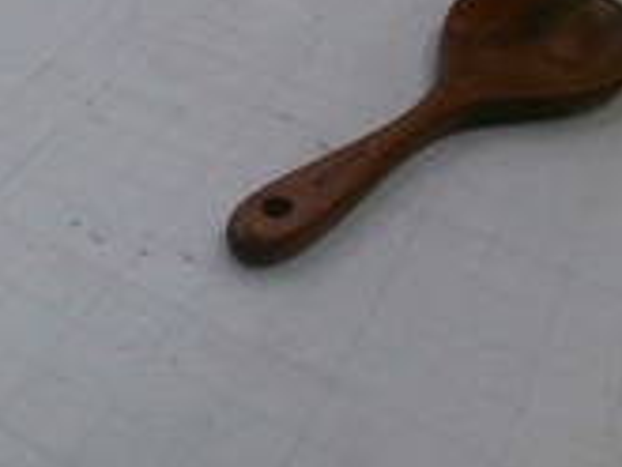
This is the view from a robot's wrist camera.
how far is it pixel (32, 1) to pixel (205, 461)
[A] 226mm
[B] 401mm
A

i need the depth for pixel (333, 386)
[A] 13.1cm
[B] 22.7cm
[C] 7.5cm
B

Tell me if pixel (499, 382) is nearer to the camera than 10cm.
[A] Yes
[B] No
B

